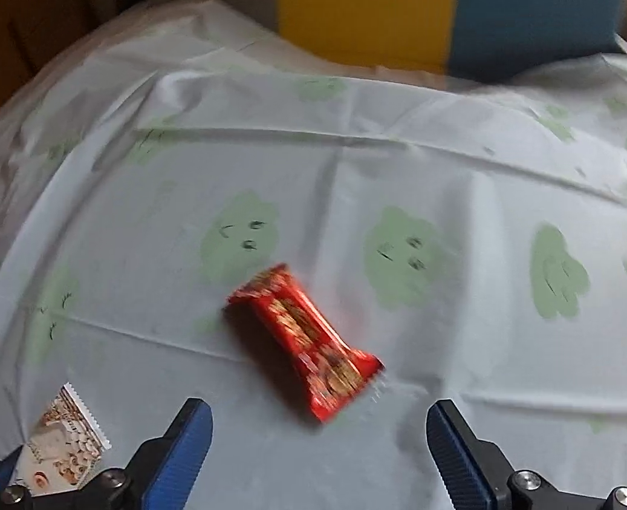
Behind the red packet seen at 305,342, at a greater camera distance, sits point 614,183, by 0.07 m.
From the viewpoint of this photo, point 308,204 is 0.22 m away.
Point 370,421 and the red packet seen at 305,342 sit about 0.05 m from each other.
The range from the camera to point 346,153 is 0.25 m.
The camera is separated from point 587,53 by 0.53 m.
Comparing point 418,353 and point 165,180, the smaller distance from the camera belongs to point 418,353.
Point 370,421 has a depth from the camera of 0.15 m.
